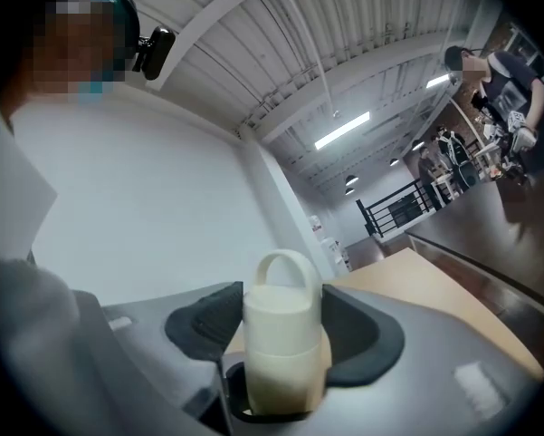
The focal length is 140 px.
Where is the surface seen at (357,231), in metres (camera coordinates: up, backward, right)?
(-0.535, -4.762, 3.363)

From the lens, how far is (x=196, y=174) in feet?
3.343

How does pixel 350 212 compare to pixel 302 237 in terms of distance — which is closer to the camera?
pixel 302 237

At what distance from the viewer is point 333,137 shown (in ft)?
6.796

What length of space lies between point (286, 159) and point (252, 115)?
1.684 m

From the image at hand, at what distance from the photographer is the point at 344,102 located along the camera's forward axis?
6.635 feet

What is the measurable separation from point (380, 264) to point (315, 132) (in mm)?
3042

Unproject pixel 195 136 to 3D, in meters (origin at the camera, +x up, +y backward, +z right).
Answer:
(0.824, -1.184, -0.792)

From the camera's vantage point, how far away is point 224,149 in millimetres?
1530

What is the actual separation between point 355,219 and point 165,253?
5.685 metres

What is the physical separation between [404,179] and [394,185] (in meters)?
0.507

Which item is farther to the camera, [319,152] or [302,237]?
[319,152]

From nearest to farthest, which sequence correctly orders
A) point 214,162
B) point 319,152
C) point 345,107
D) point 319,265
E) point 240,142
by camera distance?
point 214,162
point 319,265
point 240,142
point 345,107
point 319,152

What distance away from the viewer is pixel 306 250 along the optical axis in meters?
1.408

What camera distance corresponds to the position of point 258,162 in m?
1.691

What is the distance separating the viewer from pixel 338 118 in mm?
1715

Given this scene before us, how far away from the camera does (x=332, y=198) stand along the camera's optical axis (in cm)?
520.5
